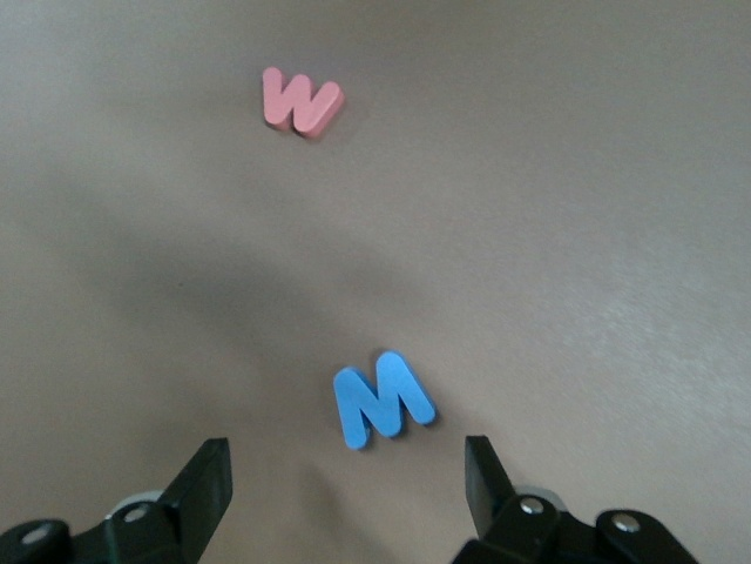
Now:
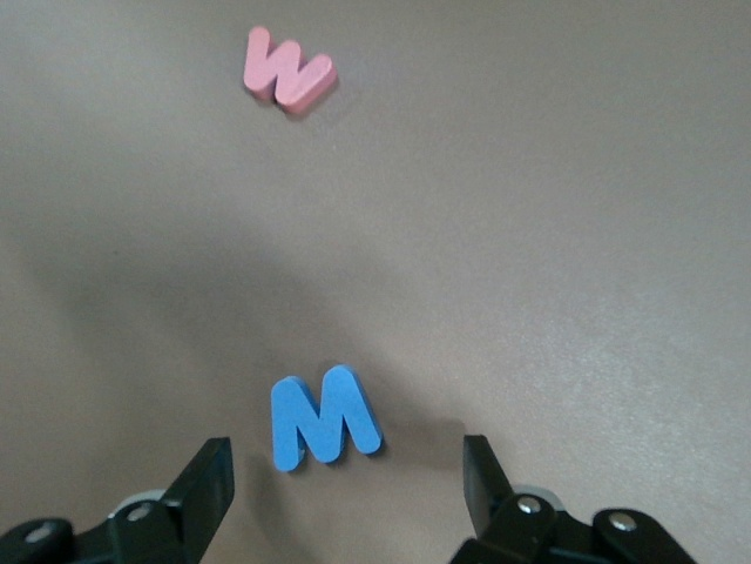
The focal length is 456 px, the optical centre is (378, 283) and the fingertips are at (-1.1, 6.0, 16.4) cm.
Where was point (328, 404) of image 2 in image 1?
[384, 386]
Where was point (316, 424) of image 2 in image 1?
[376, 405]
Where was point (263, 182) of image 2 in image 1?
[295, 202]
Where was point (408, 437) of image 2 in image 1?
[458, 407]
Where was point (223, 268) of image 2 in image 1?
[274, 282]
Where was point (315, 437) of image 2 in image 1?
[377, 416]
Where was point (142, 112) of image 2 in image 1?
[180, 158]
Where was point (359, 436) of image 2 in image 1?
[415, 410]
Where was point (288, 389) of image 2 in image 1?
[347, 378]
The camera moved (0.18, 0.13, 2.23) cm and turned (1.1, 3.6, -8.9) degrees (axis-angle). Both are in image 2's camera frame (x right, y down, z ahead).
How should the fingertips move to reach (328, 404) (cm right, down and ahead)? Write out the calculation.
Match in image 1: (384, 386)
Lens distortion: small
Without the rotation = (384, 386) rotated by (-1.1, -3.6, 8.9) degrees = (339, 393)
Disparity in x = 339 − 328 = 11 px
Pixels from centre = 339 − 378 = -39 px
Depth = (focal length × move right − pixels from centre × move ahead) ÷ disparity = (456 × 0.18 − (-39) × 2.23) ÷ 11 = (82.08 − (-86.97)) ÷ 11 = 169.05 ÷ 11 = 15.4 cm
Right of the camera = (x − centre x) × depth ÷ focal length = (328 − 378) × 15.4 ÷ 456 = -1.7 cm
Down from the camera = (y − centre y) × depth ÷ focal length = (404 − 283) × 15.4 ÷ 456 = 4.1 cm
From the fingertips = (right, down, depth) − fingertips = (-1.7, 4.1, 15.4) − (-1.1, 6.0, 16.4) = (-0.6, -1.9, -1.0) cm
Between the fingers? no
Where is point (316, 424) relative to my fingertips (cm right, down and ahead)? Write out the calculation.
Match in image 1: (376, 405)
Lens distortion: small, but there's too little parallax to triangulate reliably
Estimated depth ≈ 16.0 cm
Right of the camera = (x − centre x) × depth ÷ focal length = (316 − 378) × 16.0 ÷ 456 = -2.2 cm
Down from the camera = (y − centre y) × depth ÷ focal length = (424 − 283) × 16.0 ÷ 456 = 4.9 cm
From the fingertips = (right, down, depth) − fingertips = (-2.2, 4.9, 16.0) − (-1.1, 6.0, 16.4) = (-1.1, -1.1, -0.4) cm
Between the fingers? maybe
